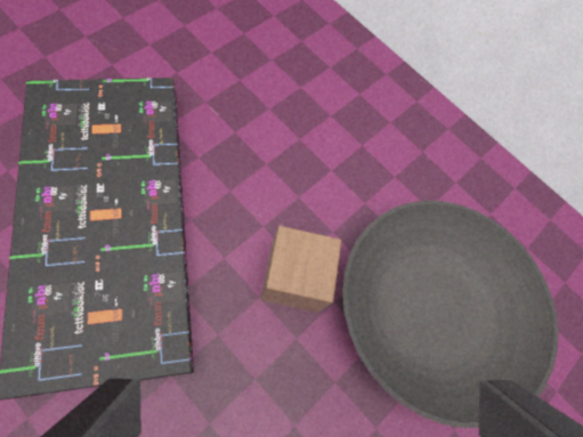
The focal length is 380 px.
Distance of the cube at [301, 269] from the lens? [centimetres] That's 23.7 cm.
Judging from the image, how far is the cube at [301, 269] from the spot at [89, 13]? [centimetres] About 30.2 cm apart.
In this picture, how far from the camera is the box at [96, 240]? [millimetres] About 240 mm from the camera.
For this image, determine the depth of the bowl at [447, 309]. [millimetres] Its depth is about 284 mm.
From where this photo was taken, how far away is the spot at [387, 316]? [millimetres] The camera is 274 mm from the spot at [387, 316].
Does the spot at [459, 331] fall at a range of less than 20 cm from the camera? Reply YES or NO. NO
